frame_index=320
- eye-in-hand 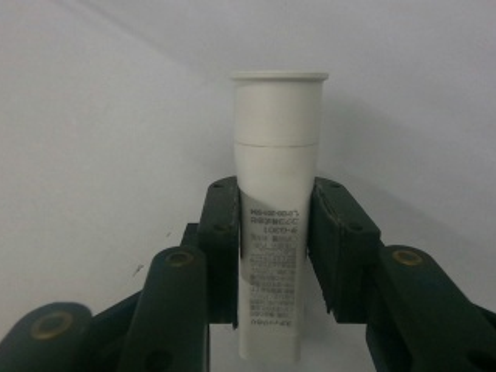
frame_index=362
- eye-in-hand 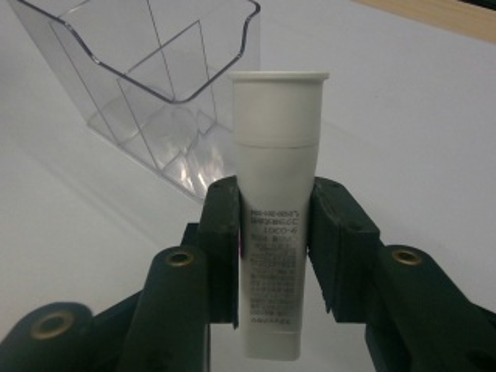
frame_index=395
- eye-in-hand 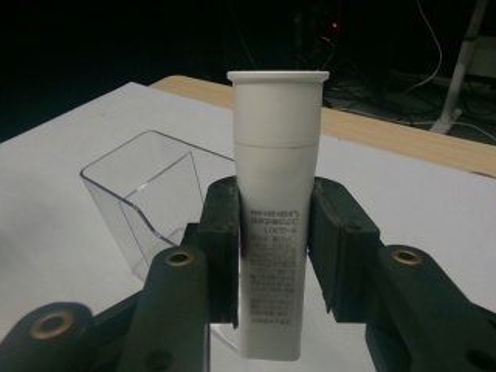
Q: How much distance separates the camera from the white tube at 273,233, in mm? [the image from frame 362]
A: 94 millimetres
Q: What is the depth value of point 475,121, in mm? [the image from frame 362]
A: 238 millimetres
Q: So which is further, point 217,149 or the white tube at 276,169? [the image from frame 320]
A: point 217,149
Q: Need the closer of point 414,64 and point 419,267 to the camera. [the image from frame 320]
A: point 419,267
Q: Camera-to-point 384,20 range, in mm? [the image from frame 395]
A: 1365 millimetres
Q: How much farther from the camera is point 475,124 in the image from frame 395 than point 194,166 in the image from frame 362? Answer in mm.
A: 1241 millimetres
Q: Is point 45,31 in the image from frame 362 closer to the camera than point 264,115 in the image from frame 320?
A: no
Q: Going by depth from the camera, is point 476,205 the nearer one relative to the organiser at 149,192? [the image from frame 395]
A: no
